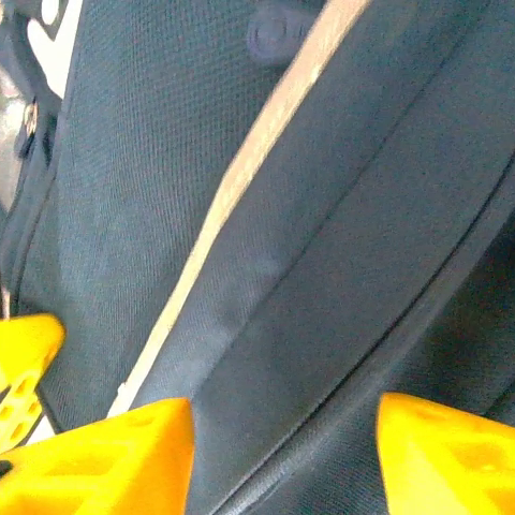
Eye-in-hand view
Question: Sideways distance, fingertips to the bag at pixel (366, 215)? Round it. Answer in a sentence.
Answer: I need to move sideways to line up with the bag at pixel (366, 215), and the move is 2 cm to the right.

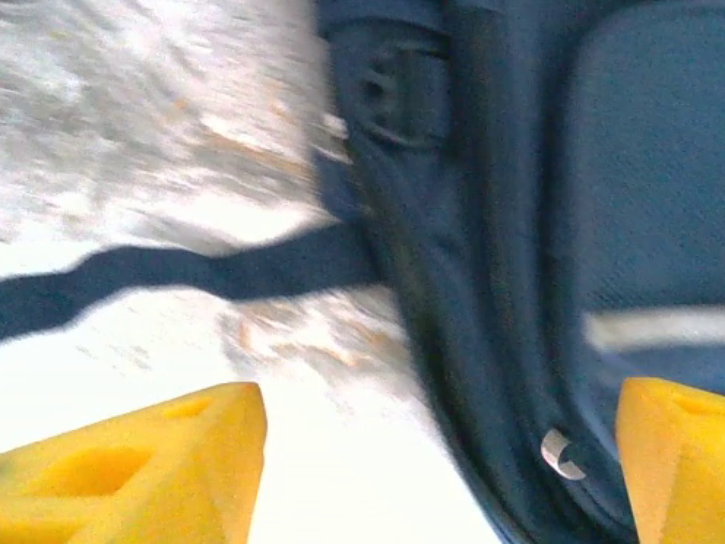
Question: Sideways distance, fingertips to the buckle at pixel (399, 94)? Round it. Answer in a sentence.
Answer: I need to move sideways to line up with the buckle at pixel (399, 94), and the move is 1 cm to the left.

